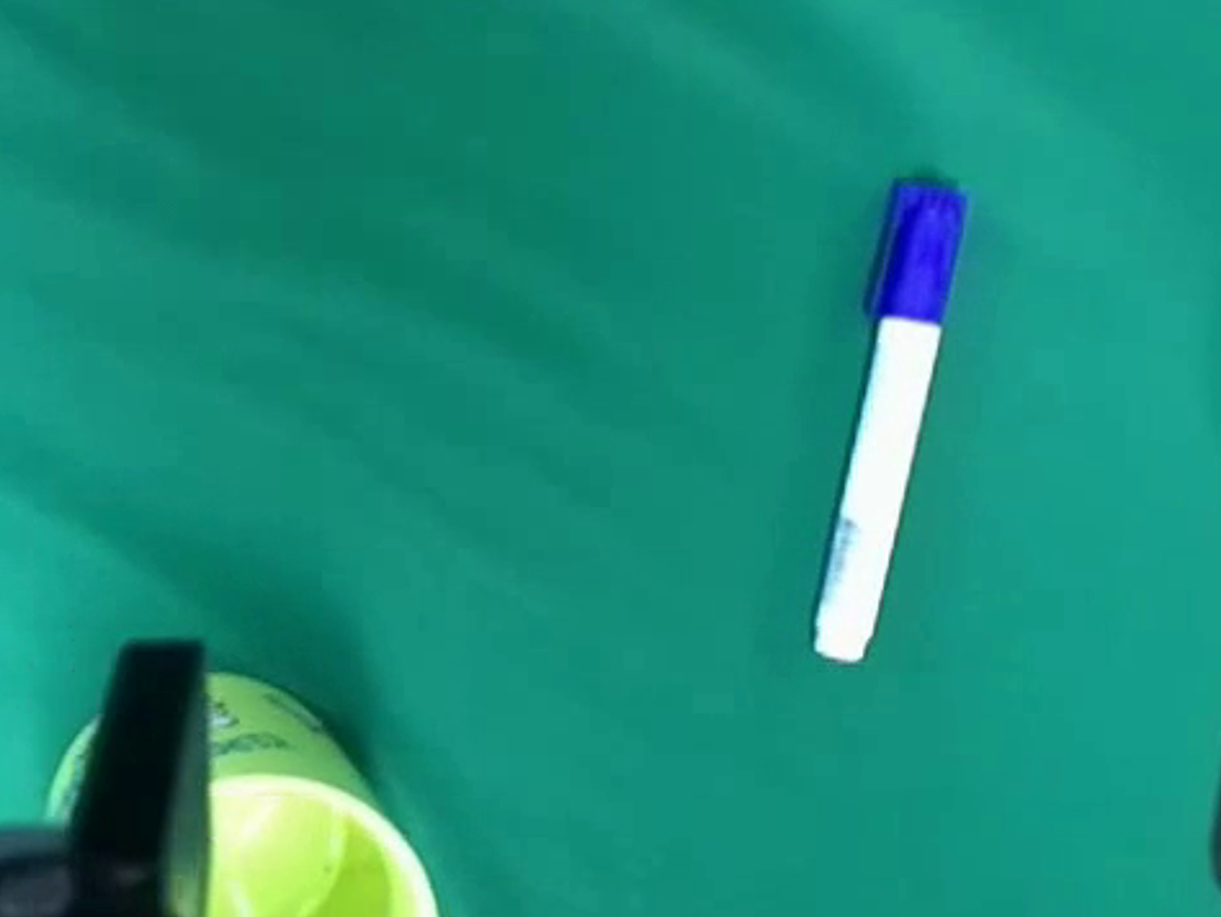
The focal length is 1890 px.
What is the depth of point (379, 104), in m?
0.487
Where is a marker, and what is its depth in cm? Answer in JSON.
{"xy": [892, 426], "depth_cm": 51.8}
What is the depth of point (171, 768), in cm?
13.3
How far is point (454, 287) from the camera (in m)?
0.499
